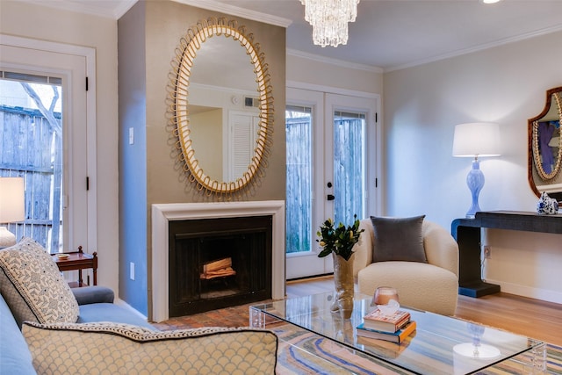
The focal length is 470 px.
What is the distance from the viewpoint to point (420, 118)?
5305 mm

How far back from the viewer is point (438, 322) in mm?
2375

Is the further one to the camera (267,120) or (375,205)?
(375,205)

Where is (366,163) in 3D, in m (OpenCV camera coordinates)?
(1.03, -0.28, 5.64)

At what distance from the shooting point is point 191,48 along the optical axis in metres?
3.57

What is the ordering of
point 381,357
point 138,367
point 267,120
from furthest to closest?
point 267,120 → point 381,357 → point 138,367

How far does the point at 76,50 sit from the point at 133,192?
3.97 feet

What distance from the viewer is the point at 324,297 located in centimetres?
289

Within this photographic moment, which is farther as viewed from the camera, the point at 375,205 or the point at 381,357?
the point at 375,205

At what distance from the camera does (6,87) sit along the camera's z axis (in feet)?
11.4

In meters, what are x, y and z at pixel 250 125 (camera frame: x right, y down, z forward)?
(-0.25, -0.52, 3.93)

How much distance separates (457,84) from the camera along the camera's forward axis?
490 cm

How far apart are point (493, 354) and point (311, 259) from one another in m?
3.24

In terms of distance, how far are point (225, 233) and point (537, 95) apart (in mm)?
3047

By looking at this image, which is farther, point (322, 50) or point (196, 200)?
point (322, 50)

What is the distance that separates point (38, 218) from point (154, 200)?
3.18 feet

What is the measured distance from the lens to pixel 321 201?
5211 millimetres

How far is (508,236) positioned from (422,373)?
10.5 feet

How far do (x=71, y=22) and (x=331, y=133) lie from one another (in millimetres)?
2821

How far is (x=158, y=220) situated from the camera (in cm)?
342

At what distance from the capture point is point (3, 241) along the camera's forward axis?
2818mm

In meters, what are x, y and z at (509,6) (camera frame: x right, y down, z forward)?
(1.79, -1.41, 3.67)

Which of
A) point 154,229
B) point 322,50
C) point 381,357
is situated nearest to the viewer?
point 381,357
